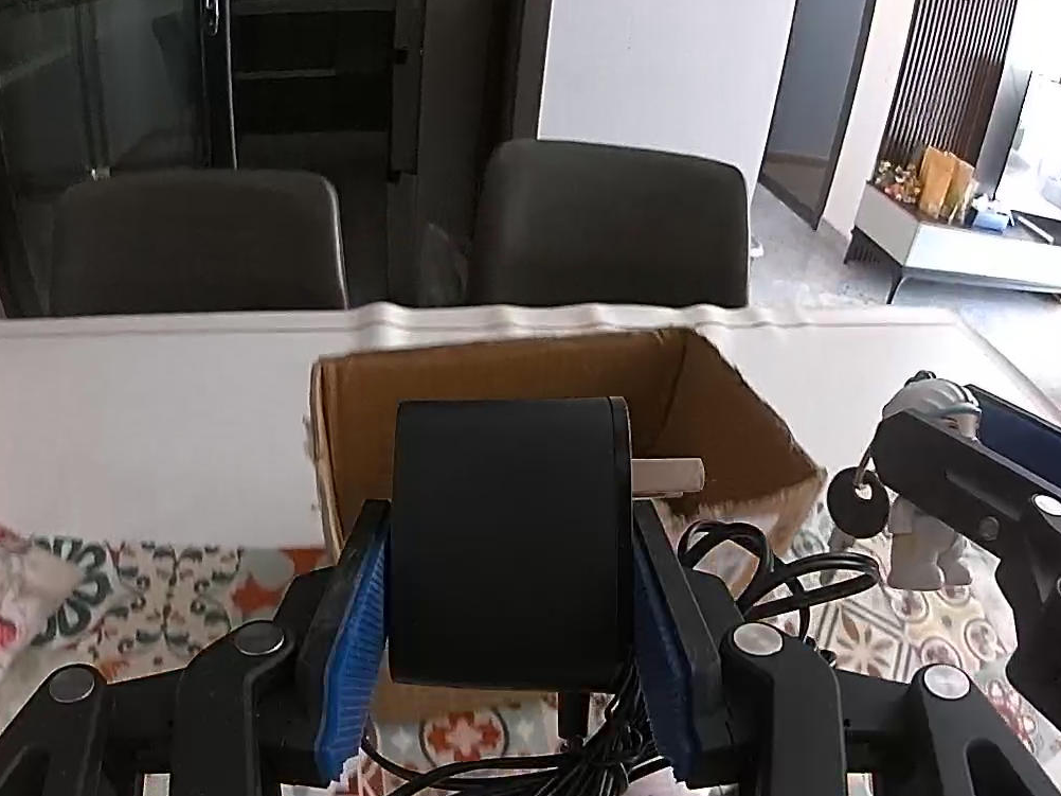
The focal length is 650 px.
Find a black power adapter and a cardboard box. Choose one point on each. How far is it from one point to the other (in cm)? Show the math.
Black power adapter: at (515, 535), depth ≈ 10.3 cm
Cardboard box: at (532, 369), depth ≈ 38.2 cm
Gap across the image ≈ 2.5 cm
Depth gap = 38.2 - 10.3 = 27.9 cm
Straight-line distance = √(gap across the image² + depth gap²) = √(2.5² + 27.9²) = 28.0 cm
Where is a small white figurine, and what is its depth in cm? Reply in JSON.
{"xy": [928, 546], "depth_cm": 12.1}
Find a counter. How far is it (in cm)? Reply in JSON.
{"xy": [144, 419], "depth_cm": 50.2}
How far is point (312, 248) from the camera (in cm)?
67.7
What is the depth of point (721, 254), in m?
0.872
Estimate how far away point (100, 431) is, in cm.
48.2
